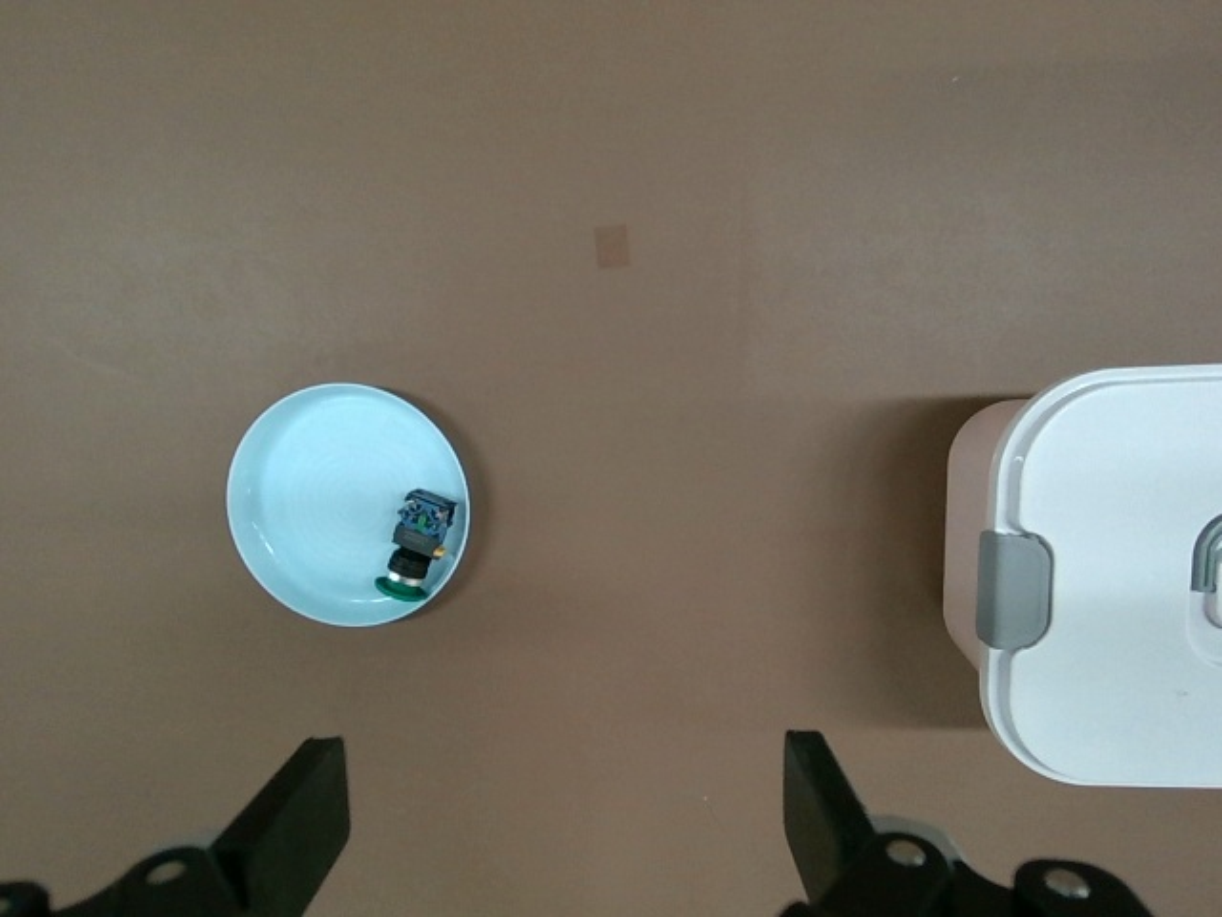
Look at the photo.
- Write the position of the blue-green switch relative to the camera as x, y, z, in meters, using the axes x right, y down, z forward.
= (-0.146, 0.057, 0.541)
